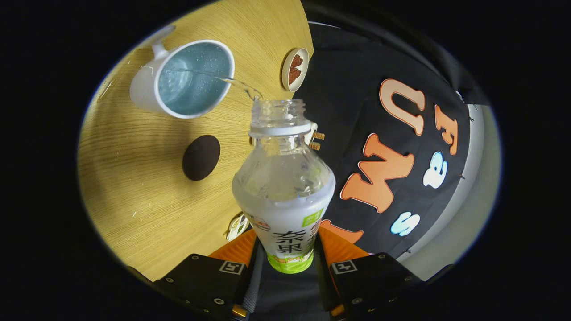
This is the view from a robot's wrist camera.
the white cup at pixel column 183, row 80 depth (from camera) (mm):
112
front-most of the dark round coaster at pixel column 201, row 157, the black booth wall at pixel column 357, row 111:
dark round coaster
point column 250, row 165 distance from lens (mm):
78
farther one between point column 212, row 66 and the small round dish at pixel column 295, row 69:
small round dish at pixel column 295, row 69
